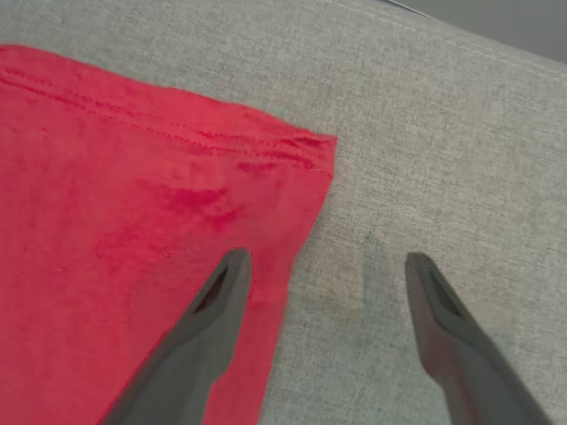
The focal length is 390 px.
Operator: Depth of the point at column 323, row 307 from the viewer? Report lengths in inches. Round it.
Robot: Somewhere near 6 inches.
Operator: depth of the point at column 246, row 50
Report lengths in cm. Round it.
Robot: About 15 centimetres from the camera.
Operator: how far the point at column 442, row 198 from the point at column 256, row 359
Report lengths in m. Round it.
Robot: Just about 0.09 metres.
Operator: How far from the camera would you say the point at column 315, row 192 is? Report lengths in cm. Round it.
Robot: The depth is 15 centimetres.
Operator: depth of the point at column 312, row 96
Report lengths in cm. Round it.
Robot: Depth: 15 centimetres.
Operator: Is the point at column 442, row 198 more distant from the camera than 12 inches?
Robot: nope
